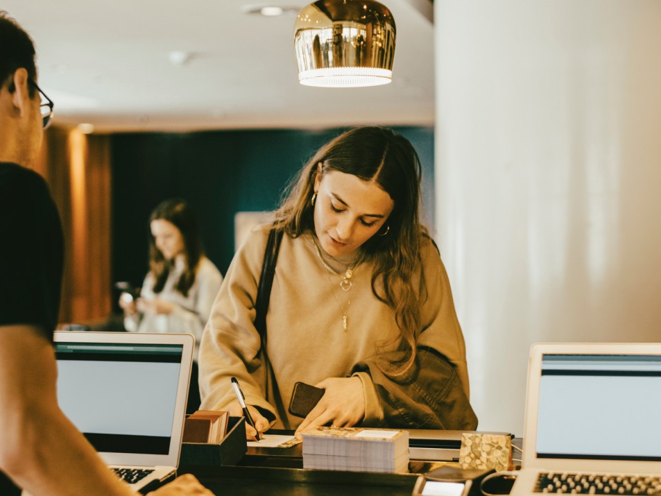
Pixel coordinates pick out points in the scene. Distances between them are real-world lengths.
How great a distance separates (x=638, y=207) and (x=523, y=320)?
2.06 feet

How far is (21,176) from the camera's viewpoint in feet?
3.48

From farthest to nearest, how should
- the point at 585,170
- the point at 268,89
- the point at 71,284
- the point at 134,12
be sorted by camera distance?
the point at 71,284, the point at 268,89, the point at 134,12, the point at 585,170

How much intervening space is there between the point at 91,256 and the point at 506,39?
820 centimetres

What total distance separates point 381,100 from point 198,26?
12.4ft

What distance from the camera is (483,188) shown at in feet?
12.1

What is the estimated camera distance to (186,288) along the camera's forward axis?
210 inches

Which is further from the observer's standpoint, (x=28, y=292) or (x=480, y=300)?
(x=480, y=300)

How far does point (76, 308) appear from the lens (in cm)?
1042

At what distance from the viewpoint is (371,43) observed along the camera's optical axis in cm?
190

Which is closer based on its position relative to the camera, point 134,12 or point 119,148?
point 134,12

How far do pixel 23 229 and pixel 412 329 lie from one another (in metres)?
1.25

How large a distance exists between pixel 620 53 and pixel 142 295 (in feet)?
11.7

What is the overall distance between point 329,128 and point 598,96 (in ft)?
24.6

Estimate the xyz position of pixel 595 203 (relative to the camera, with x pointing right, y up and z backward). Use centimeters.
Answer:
(104, 17, -345)

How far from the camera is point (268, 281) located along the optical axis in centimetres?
221

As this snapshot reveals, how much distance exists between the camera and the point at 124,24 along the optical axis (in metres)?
5.34

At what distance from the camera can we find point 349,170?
2.16 m

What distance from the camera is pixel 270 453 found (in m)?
1.85

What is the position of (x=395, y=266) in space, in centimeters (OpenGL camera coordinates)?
(16, -5, -219)

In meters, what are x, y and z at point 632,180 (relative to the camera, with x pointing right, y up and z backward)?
(1.17, 0.26, -3.42)

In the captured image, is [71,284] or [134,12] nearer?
[134,12]

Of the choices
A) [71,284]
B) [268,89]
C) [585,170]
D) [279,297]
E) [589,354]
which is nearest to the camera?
[589,354]
